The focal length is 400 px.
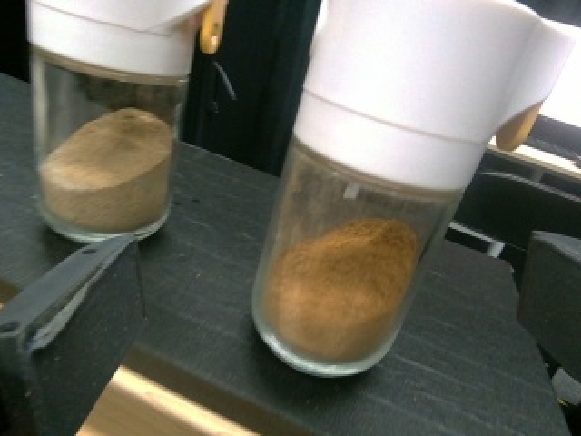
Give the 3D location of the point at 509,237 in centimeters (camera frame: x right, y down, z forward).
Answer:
(45.7, 4.0, 81.6)

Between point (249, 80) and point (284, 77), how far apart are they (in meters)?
0.28

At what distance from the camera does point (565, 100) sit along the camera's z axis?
186.1 cm

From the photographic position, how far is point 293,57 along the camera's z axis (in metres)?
2.37

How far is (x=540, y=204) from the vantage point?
795 mm

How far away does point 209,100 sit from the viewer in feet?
6.06

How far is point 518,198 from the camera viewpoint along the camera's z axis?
78.9 cm

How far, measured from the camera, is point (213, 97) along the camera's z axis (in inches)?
73.90

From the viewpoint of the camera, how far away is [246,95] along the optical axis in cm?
226.4

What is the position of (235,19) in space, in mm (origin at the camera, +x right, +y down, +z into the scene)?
(-260, -937, 1853)

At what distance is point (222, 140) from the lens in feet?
7.31

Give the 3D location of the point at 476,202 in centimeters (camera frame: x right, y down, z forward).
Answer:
(37.5, -3.1, 78.9)

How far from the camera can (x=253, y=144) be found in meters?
2.62
